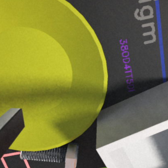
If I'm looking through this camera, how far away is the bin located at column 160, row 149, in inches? Maybe 7.7in.
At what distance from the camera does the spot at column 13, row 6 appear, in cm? The depth is 15.1cm.
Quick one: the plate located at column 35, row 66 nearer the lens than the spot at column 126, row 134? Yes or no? no
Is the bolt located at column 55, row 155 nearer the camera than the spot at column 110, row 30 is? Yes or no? no
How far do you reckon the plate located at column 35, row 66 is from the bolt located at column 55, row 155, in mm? Straight line: 93mm.
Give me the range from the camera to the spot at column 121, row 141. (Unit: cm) The depth is 13.1cm.
